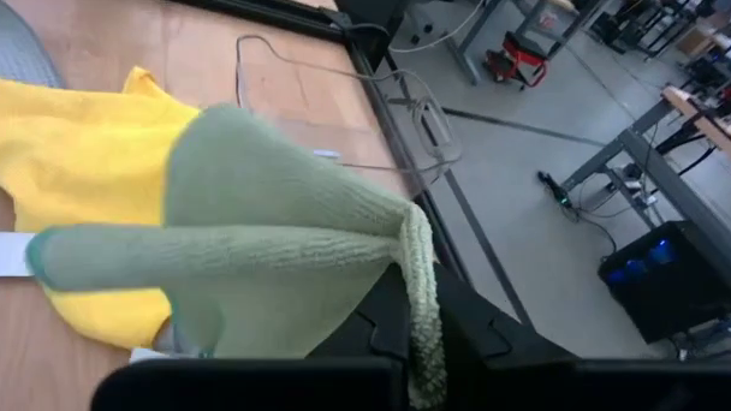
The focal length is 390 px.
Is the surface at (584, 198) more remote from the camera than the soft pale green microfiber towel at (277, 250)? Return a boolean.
True
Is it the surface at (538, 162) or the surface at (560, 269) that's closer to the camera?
The surface at (560, 269)
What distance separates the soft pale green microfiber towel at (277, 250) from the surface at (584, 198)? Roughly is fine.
10 ft
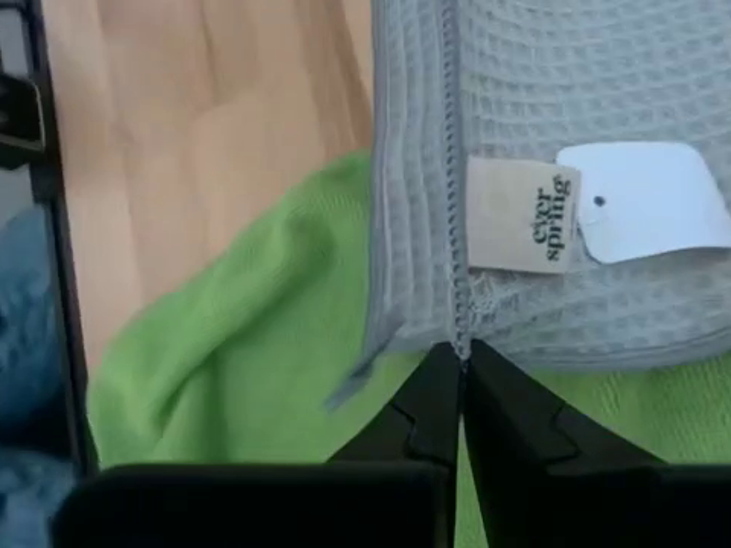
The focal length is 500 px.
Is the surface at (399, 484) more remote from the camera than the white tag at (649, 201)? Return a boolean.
False
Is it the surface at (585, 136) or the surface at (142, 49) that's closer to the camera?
The surface at (585, 136)
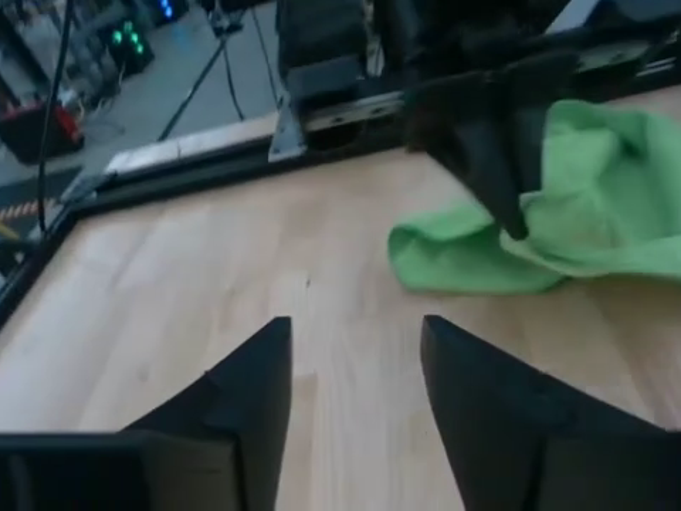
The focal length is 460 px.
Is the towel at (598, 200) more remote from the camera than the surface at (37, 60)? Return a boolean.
False
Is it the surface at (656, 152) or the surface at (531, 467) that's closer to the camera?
The surface at (531, 467)
